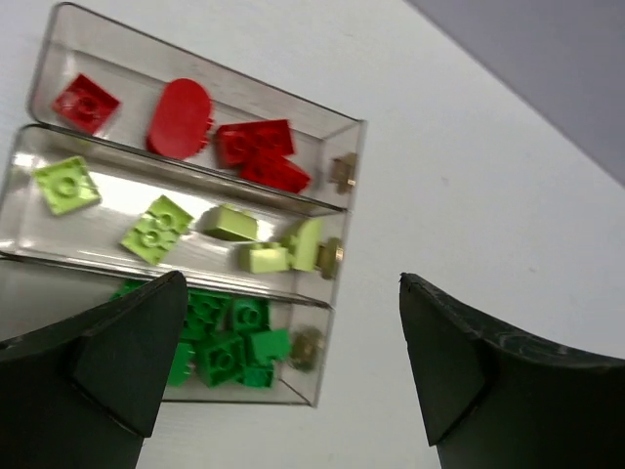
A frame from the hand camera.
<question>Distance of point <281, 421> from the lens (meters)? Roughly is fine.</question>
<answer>approx. 0.36 meters</answer>
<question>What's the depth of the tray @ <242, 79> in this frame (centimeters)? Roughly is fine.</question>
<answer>approx. 29 centimeters</answer>
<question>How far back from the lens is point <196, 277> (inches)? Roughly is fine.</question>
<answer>approx. 13 inches</answer>
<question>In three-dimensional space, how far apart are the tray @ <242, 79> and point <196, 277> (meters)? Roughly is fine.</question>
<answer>approx. 0.16 meters</answer>
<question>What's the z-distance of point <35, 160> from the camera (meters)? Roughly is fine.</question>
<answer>approx. 0.27 meters</answer>
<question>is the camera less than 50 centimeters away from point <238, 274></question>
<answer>yes</answer>
